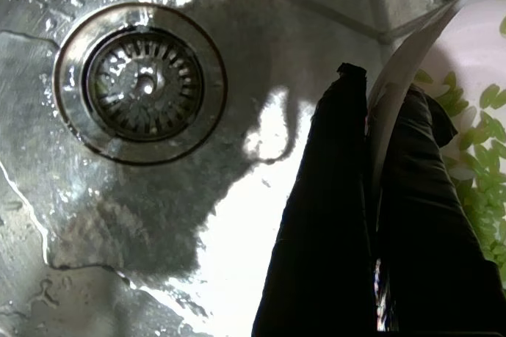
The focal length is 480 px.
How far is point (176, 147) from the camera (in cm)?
36.1
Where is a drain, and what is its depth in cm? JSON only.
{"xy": [141, 89], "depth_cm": 35.0}
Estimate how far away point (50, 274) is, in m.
0.355
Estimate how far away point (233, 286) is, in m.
0.385
